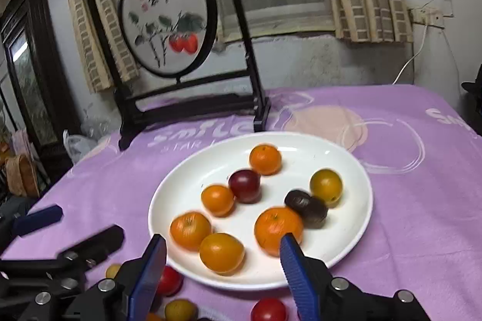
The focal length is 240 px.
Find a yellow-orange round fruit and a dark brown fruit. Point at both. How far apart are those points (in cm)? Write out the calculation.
Yellow-orange round fruit: pixel (190, 228), depth ~ 22.7 cm
Dark brown fruit: pixel (312, 209), depth ~ 20.8 cm
Difference across the image ~ 11.7 cm
Depth difference = 22.7 - 20.8 = 1.9 cm
Total distance = sqrt(difference across the image**2 + depth difference**2) = sqrt(11.7**2 + 1.9**2) = 11.9 cm
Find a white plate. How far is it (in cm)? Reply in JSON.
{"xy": [305, 155], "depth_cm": 32.5}
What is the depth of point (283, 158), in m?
0.336
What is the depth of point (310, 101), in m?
0.474
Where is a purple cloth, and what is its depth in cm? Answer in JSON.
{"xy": [427, 153], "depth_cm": 25.2}
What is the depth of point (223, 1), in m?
0.872
